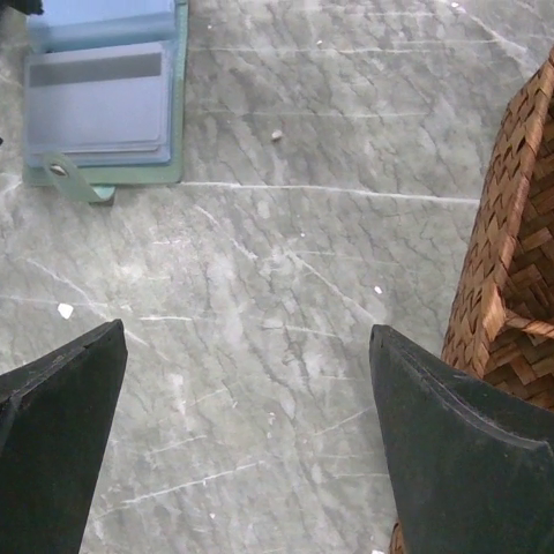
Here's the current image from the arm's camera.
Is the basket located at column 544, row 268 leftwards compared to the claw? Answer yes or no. No.
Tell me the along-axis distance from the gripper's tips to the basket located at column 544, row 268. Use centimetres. 7.4 cm.
